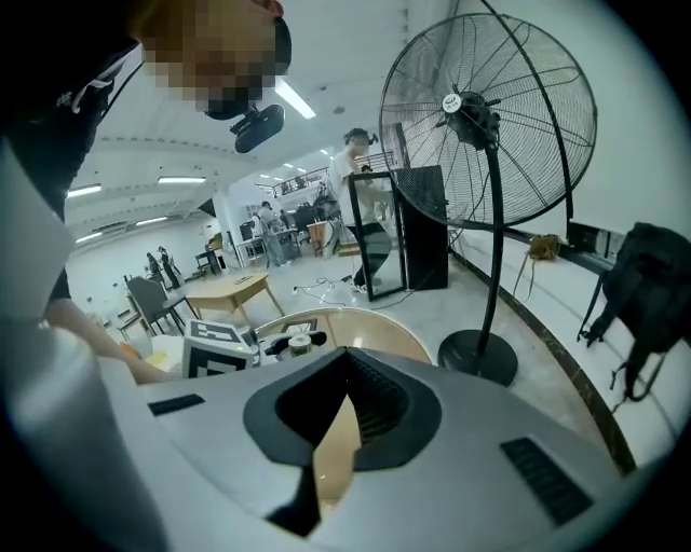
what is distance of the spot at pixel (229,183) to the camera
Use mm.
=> Roughly 4007 mm.
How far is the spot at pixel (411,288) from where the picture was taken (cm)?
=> The depth is 148.1 cm.
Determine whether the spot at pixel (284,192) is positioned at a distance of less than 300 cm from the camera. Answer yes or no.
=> No.
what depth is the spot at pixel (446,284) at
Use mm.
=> About 1399 mm from the camera.
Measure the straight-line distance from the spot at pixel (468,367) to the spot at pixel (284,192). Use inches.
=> Somewhere around 199.7 in.
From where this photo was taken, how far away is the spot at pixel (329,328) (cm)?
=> The camera is 51.3 cm from the spot at pixel (329,328).
